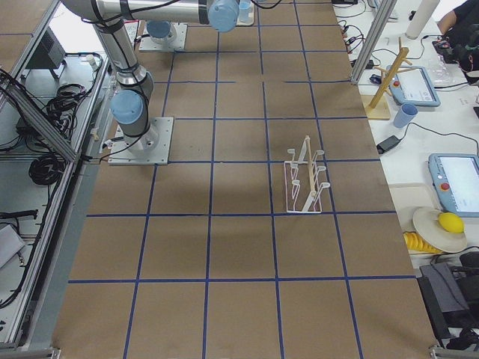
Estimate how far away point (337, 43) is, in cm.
156.9
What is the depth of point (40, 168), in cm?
192.9
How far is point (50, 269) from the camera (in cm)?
175.0
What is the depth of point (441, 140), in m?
1.323
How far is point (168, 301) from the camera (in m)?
0.914
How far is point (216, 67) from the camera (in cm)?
147.7
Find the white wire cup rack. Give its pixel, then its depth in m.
(304, 187), 1.115 m
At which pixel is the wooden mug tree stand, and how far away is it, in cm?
(376, 105), 140.6 cm
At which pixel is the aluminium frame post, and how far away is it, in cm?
(384, 15), 110.0 cm
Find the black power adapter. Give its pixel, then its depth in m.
(393, 140), 1.303 m
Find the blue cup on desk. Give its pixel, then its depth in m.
(407, 111), 1.310 m
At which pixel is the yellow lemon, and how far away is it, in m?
(450, 221), 1.042 m
